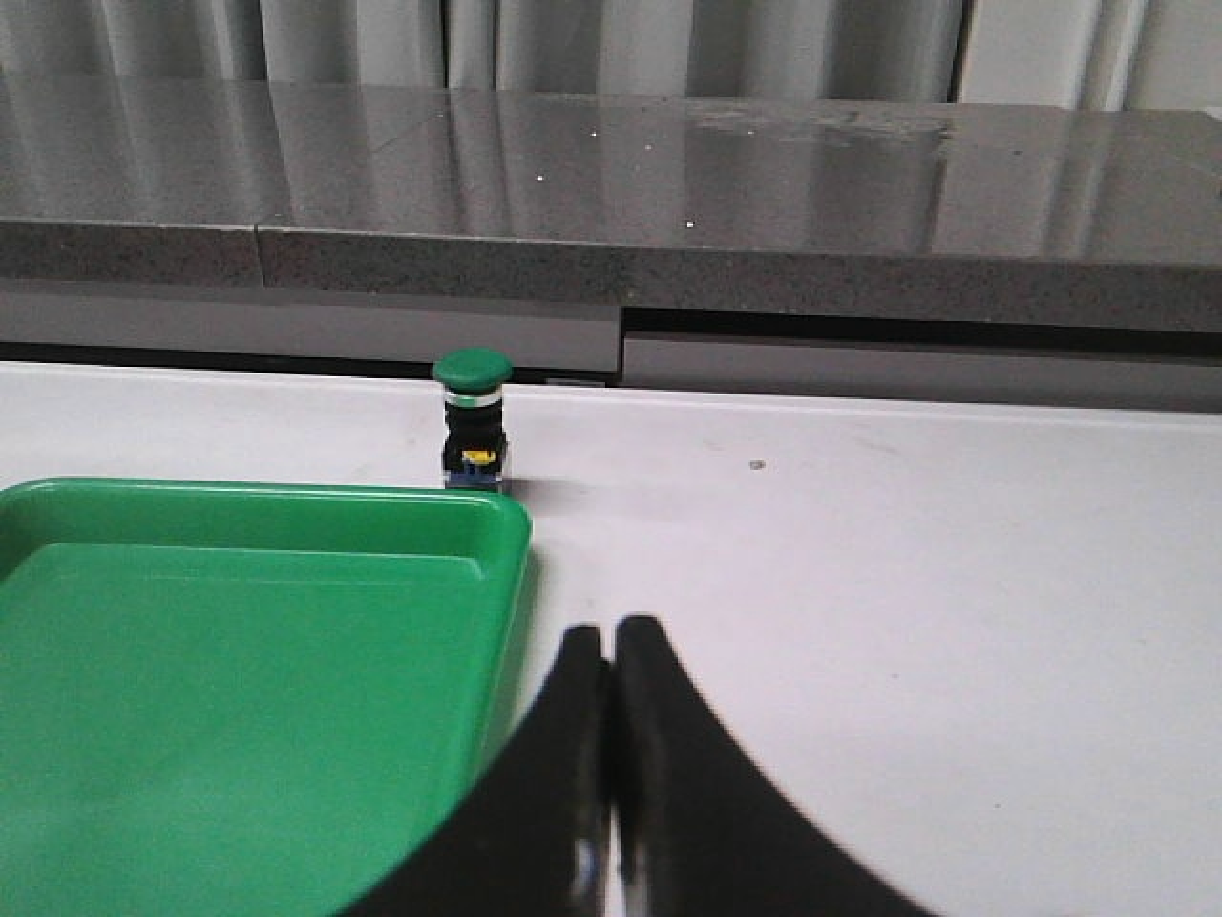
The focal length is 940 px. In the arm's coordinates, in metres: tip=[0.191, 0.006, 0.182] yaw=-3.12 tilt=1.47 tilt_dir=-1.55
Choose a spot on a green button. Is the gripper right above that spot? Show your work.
Green button: pixel (472, 371)
Spot straight below the gripper: below the picture
Offset right in the picture: about -0.068 m
Offset up in the picture: about 0.322 m
Picture right, in the arm's axes = (cos(yaw), sin(yaw)) = (cos(-3.12), sin(-3.12)) = (-1.000, -0.022)
Picture up, in the arm's axes = (-sin(yaw), cos(yaw)) = (0.022, -1.000)
Move = offset right * picture right + offset up * picture up = -0.068 * (-1.000, -0.022) + 0.322 * (0.022, -1.000) = (0.075, -0.321) m
New position = tip + move = (0.191, 0.006) + (0.075, -0.321) = (0.266, -0.315) m
Length of the move = sqrt(0.075^2 + (-0.321)^2) = 0.330 m
Lined up (within 0.02 m)? 0.330 >= 0.02, so no
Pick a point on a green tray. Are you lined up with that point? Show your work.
Green tray: pixel (252, 673)
Spot straight below the gripper: below the picture
Offset right in the picture: about -0.143 m
Offset up in the picture: about 0.202 m
Picture right, in the arm's axes = (cos(yaw), sin(yaw)) = (cos(-3.12), sin(-3.12)) = (-1.000, -0.022)
Picture up, in the arm's axes = (-sin(yaw), cos(yaw)) = (0.022, -1.000)
Move = offset right * picture right + offset up * picture up = -0.143 * (-1.000, -0.022) + 0.202 * (0.022, -1.000) = (0.147, -0.199) m
New position = tip + move = (0.191, 0.006) + (0.147, -0.199) = (0.338, -0.193) m
Length of the move = sqrt(0.147^2 + (-0.199)^2) = 0.247 m
Lined up (within 0.02 m)? 0.247 >= 0.02, so no
